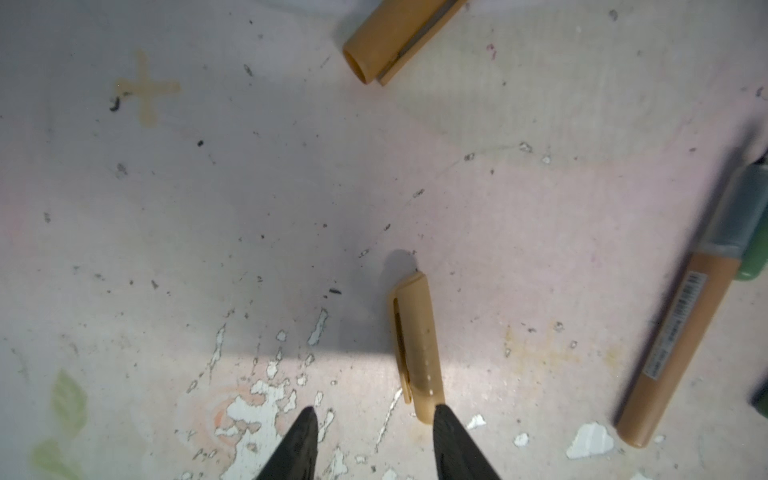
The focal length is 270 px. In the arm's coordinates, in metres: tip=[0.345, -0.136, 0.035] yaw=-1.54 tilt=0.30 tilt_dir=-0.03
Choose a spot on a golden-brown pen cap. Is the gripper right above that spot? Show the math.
Golden-brown pen cap: at (415, 345)
Going straight down, the gripper lands at: (374, 374)
Error right in the picture ≈ 0.017 m
Error up in the picture ≈ 0.016 m
Picture right, in the arm's axes = (cos(yaw), sin(yaw)) = (cos(-1.54), sin(-1.54)) = (0.031, -1.000)
Picture up, in the arm's axes = (-sin(yaw), cos(yaw)) = (1.000, 0.031)
Move = error right * picture right + error up * picture up = 0.017 * (0.031, -1.000) + 0.016 * (1.000, 0.031) = (0.017, -0.017) m
Goal = tip + move = (0.345, -0.136) + (0.017, -0.017) = (0.362, -0.153) m
Length of the move = sqrt(0.017^2 + (-0.017)^2) = 0.024 m
Lined up (within 0.02 m)? 0.024 >= 0.02, so no
